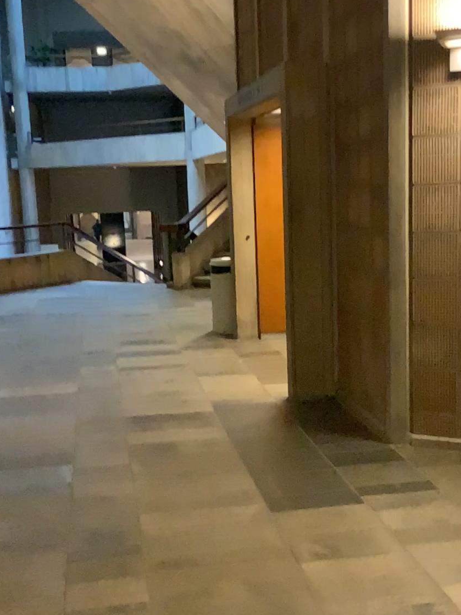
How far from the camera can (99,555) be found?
11.5 ft

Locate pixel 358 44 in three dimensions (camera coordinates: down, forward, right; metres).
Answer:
(-1.48, 4.95, 0.72)

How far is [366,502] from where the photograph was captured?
13.1 ft

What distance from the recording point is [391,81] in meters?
4.63

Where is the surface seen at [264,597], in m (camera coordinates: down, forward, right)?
(1.04, 3.12, 0.12)

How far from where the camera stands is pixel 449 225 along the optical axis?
15.3ft

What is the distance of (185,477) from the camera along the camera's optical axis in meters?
4.41

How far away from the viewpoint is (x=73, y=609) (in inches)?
121

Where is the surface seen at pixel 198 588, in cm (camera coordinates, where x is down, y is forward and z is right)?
(103, 320, -12)

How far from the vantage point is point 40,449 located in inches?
193

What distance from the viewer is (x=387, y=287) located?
484 centimetres

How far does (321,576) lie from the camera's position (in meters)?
3.27
